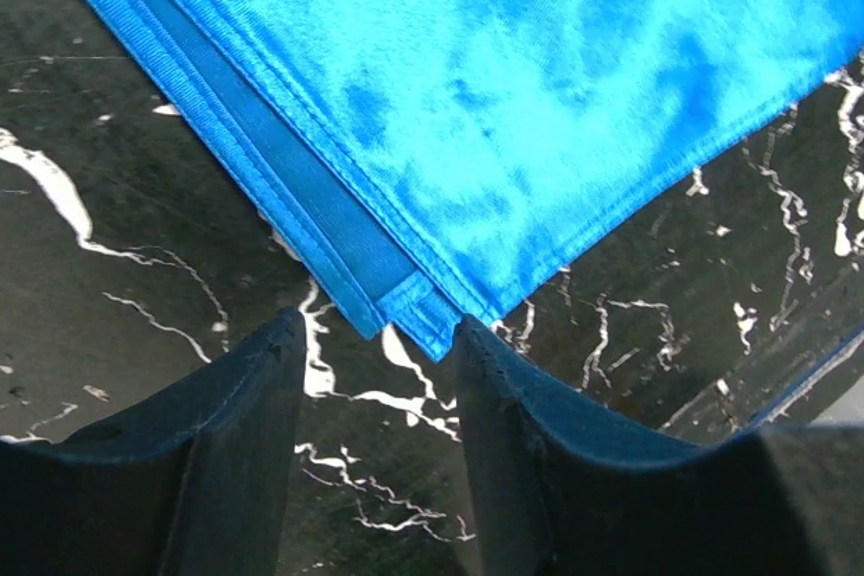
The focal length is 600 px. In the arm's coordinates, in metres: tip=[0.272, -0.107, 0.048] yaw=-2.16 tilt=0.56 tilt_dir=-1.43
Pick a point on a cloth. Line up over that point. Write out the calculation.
Cloth: pixel (451, 75)
Going straight down, the gripper lands at: (340, 271)
Error right in the picture ≈ 0.035 m
Error up in the picture ≈ 0.050 m
Picture right, in the arm's axes = (cos(yaw), sin(yaw)) = (cos(-2.16), sin(-2.16)) = (-0.556, -0.831)
Picture up, in the arm's axes = (-sin(yaw), cos(yaw)) = (0.831, -0.556)
Move = error right × picture right + error up × picture up = 0.035 × (-0.556, -0.831) + 0.050 × (0.831, -0.556) = (0.022, -0.057) m
New position = tip + move = (0.272, -0.107) + (0.022, -0.057) = (0.294, -0.164) m
Distance to move = √(0.022² + (-0.057)²) = 0.061 m
Lined up before moving (within 0.02 m)? 0.061 ≥ 0.02, so no
